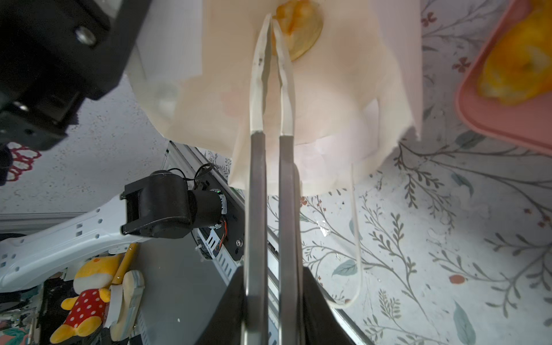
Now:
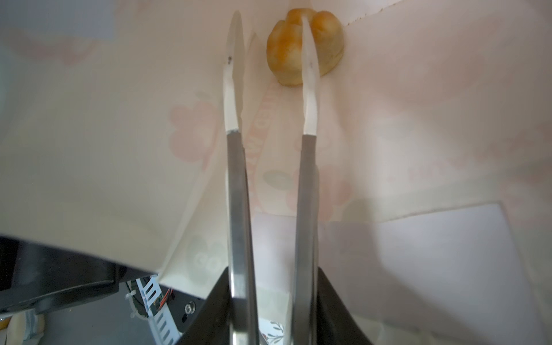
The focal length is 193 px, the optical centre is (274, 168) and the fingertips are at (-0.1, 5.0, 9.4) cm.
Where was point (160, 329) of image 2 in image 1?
[221, 264]
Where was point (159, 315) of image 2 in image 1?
[220, 255]
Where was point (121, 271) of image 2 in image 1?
[193, 217]
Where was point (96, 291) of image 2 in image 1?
[181, 224]
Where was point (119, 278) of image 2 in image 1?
[192, 222]
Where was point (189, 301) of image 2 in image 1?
[239, 238]
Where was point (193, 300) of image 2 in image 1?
[241, 238]
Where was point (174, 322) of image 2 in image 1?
[230, 256]
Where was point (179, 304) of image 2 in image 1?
[232, 242]
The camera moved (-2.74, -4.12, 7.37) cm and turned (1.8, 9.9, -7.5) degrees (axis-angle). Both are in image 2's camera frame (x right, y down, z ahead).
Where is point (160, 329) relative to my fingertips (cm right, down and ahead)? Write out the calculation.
Match in image 1: (221, 264)
Lens distortion: small
Without the rotation = (221, 264) rotated by (-1.8, -9.9, 7.5) degrees = (168, 268)
Disparity in y = 268 - 329 = -61 px
Pixels from centre = 268 - 168 = 100 px
Depth = (focal length · move down - pixels from centre · move ahead) / disparity = (193 · (-4.12) - 100 · 7.37) / (-61) = (-795.16 - 737) / (-61) = -1532.16 / (-61) = 25.1 cm
Right of the camera ≈ -14.9 cm
Down from the camera ≈ 19.6 cm
Offset = (right, down, depth) - fingertips = (-14.9, 19.6, 25.1) - (-0.1, 5.0, 9.4) = (-14.8, 14.6, 15.7) cm
Is that point where the fingertips would close? no
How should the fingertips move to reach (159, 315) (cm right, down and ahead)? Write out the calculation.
Match in image 1: (220, 255)
Lens distortion: small
Without the rotation = (220, 255) rotated by (-1.8, -9.9, 7.5) degrees = (168, 258)
Disparity in y = 258 - 315 = -57 px
Pixels from centre = 258 - 168 = 90 px
Depth = (focal length · move down - pixels from centre · move ahead) / disparity = (193 · (-4.12) - 90 · 7.37) / (-57) = (-795.16 - 663.3) / (-57) = -1458.46 / (-57) = 25.6 cm
Right of the camera ≈ -15.2 cm
Down from the camera ≈ 18.3 cm
Offset = (right, down, depth) - fingertips = (-15.2, 18.3, 25.6) - (-0.1, 5.0, 9.4) = (-15.1, 13.3, 16.2) cm
Is that point where the fingertips would close? no
